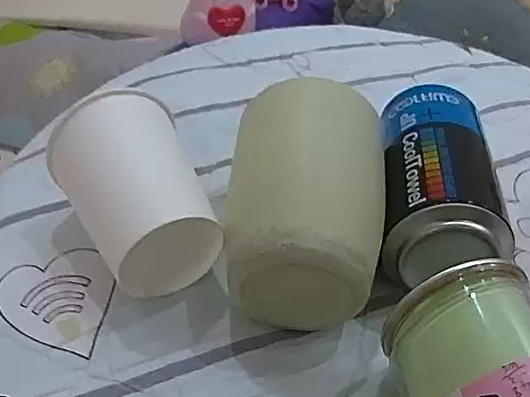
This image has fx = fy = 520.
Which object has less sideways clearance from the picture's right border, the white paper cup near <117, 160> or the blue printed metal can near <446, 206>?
the blue printed metal can
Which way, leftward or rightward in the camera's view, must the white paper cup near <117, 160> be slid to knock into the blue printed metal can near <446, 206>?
rightward
